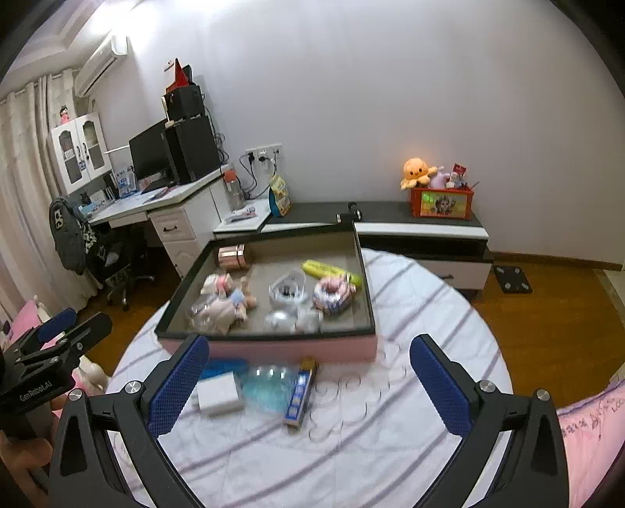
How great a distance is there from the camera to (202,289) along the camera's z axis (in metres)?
0.390

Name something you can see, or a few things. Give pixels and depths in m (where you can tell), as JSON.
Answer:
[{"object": "yellow tube", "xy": [330, 270]}, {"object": "table", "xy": [429, 304], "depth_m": 0.298}, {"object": "low cabinet", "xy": [422, 231], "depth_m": 1.002}, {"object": "white charger block", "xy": [218, 393], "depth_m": 0.227}, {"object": "clear blue bag", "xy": [267, 387]}, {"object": "small toy bus", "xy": [300, 390], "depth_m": 0.224}]

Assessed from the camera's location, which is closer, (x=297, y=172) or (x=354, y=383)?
(x=354, y=383)

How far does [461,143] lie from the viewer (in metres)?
0.980

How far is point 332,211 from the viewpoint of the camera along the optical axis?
1287 mm

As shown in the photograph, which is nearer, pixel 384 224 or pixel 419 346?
pixel 419 346

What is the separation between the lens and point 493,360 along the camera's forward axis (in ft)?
0.679

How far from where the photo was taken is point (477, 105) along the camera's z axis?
81.3cm

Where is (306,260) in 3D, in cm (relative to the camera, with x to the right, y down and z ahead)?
(-0.2, -1.4, 42.4)

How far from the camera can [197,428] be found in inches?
8.12

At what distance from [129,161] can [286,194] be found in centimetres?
159.4

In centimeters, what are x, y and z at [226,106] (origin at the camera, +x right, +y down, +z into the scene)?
(-49.7, -98.4, 117.0)

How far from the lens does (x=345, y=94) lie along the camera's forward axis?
1.008 m

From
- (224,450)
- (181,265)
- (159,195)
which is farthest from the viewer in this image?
(181,265)

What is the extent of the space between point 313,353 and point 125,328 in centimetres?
176.4

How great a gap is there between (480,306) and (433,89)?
1177 millimetres

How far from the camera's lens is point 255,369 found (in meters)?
0.258

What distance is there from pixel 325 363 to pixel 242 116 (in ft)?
4.723
